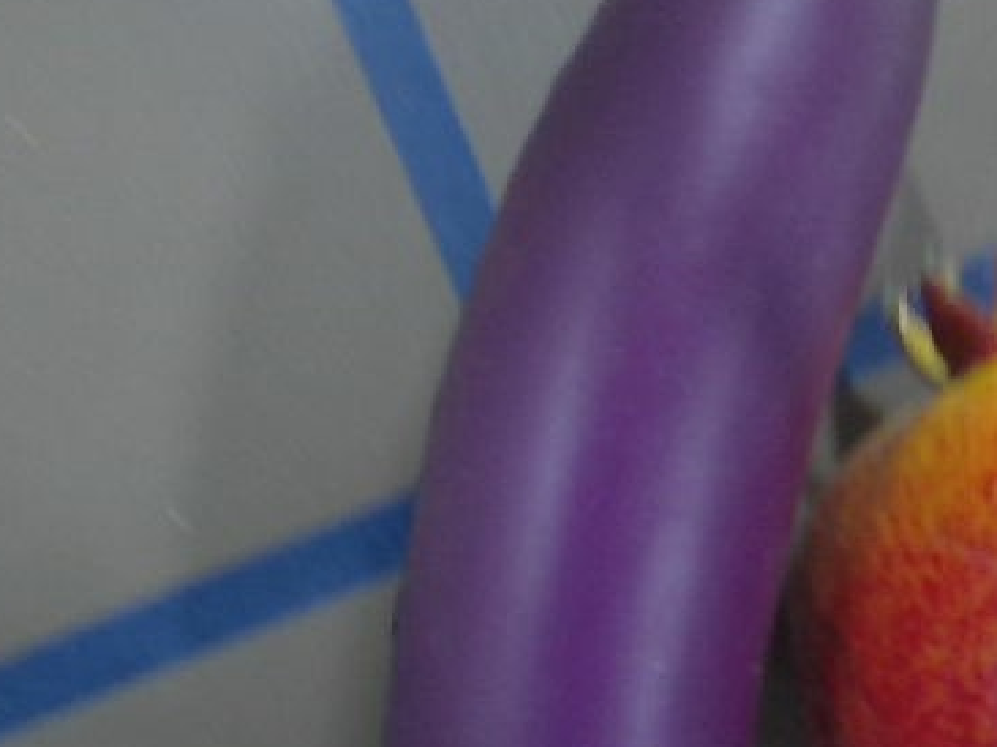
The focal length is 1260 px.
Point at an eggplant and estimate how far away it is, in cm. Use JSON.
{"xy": [704, 178], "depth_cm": 13.5}
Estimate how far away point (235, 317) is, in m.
0.177
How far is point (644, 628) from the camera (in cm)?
13.2
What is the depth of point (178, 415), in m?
0.176
